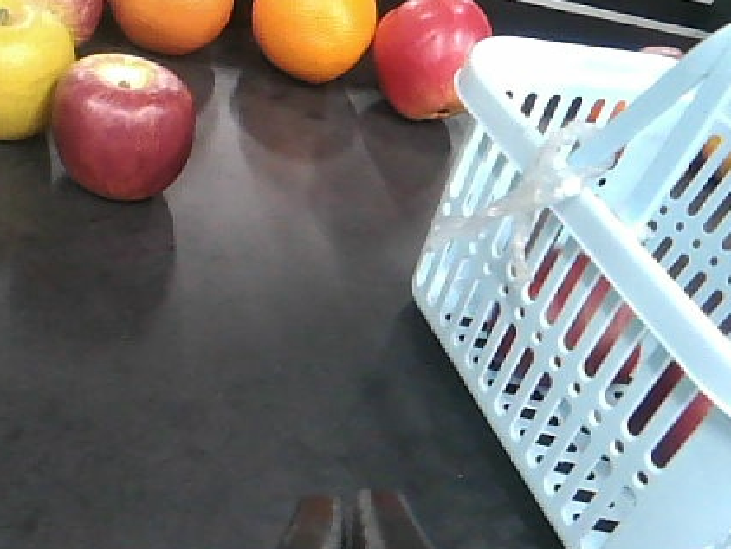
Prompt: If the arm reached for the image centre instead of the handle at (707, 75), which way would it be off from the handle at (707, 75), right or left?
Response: Left.

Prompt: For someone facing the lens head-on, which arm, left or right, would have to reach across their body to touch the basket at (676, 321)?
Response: Right.

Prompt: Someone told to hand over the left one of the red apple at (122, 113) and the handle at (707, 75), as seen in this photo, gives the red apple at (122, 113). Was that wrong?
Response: No.

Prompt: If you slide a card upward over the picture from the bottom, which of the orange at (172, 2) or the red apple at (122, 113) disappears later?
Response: The orange.

